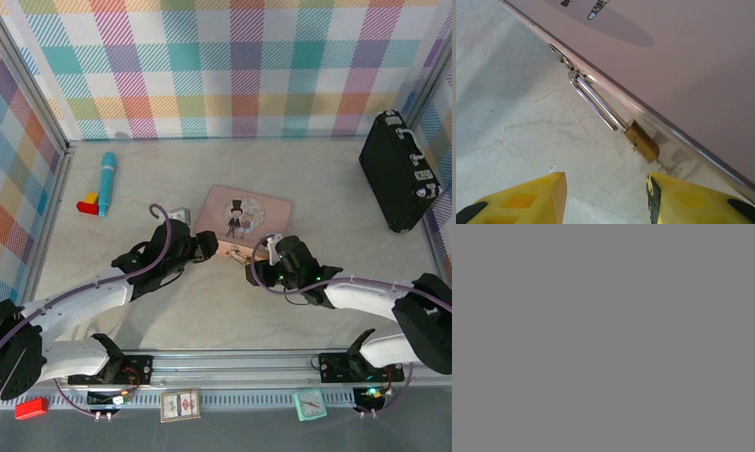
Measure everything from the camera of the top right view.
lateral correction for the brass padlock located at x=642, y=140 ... Right
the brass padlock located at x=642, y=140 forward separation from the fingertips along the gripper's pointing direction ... 1.1 inches
